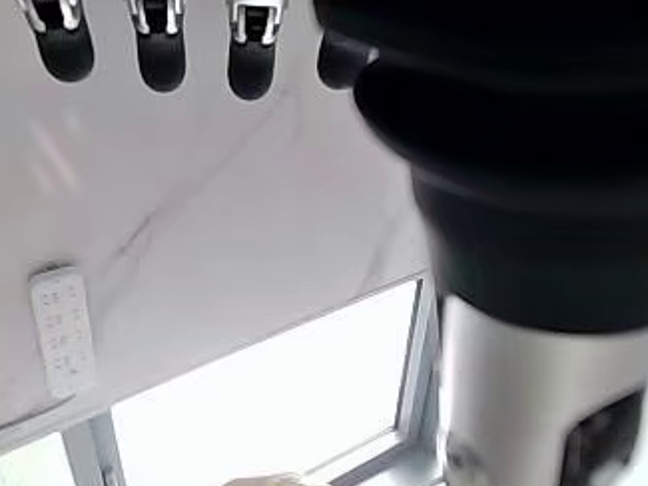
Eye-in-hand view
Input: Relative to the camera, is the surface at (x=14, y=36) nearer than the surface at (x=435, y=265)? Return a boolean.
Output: false
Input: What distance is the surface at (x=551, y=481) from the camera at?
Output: I'd estimate 71 millimeters.
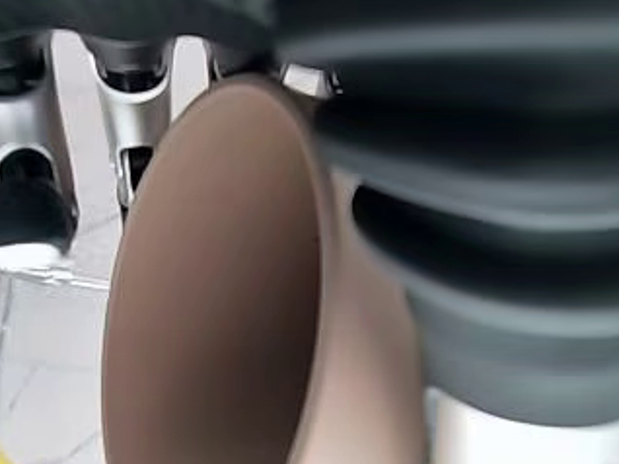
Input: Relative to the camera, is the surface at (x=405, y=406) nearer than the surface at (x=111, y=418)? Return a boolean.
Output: true
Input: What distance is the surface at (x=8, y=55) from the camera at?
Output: I'd estimate 108 millimeters.
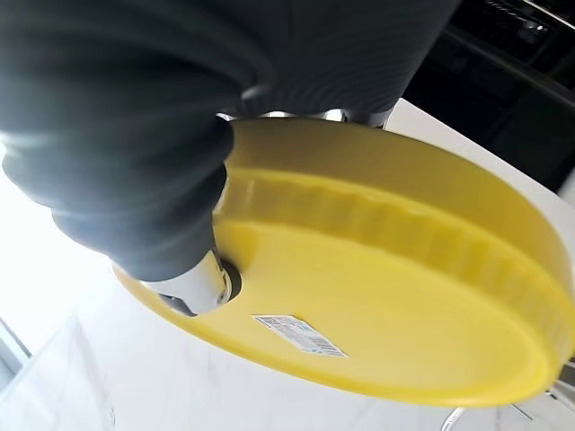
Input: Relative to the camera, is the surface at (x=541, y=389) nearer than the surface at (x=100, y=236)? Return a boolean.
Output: false
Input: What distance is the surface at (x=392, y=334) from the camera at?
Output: I'd estimate 128 millimeters.
